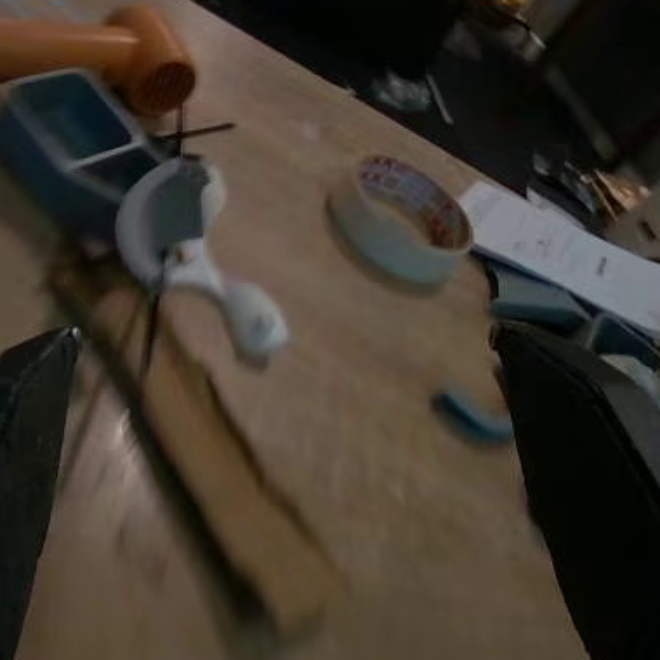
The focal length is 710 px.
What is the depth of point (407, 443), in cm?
34.1
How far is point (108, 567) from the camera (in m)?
0.239
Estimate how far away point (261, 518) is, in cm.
27.3
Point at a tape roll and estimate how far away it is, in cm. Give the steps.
Location: (398, 230)
Endpoints: (343, 177), (454, 263)
Size in the image = √((454 - 343)² + (263 - 177)²) = 140 px
Real size ≈ 8.9 cm
Depth = focal length · real size / size in the image = 710 · 8.9 / 140 = 45.1 cm
